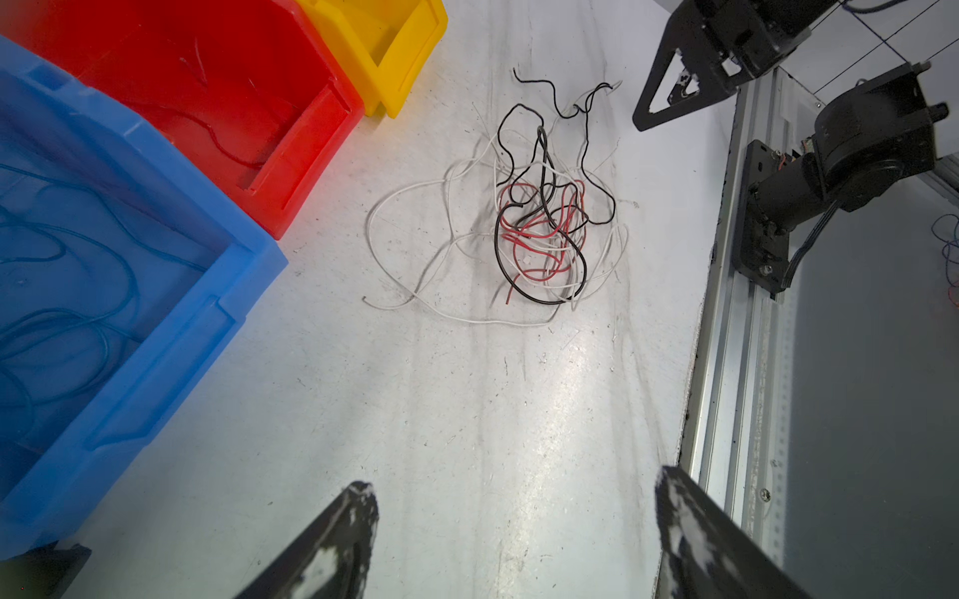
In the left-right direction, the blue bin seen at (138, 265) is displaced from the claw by 22 centimeters to the left.
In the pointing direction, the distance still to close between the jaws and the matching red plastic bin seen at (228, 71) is 23 centimeters.
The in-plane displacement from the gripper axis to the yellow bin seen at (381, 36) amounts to 10 centimeters to the left and 15 centimeters up.
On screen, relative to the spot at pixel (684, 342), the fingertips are lower.
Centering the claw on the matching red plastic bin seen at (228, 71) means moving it 20 centimeters to the left and 12 centimeters up.
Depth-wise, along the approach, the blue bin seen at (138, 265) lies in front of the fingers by 13 centimeters.
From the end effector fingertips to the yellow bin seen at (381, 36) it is 36 centimeters.
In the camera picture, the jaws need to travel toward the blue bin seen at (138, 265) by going up.
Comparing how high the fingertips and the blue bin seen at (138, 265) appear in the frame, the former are lower.
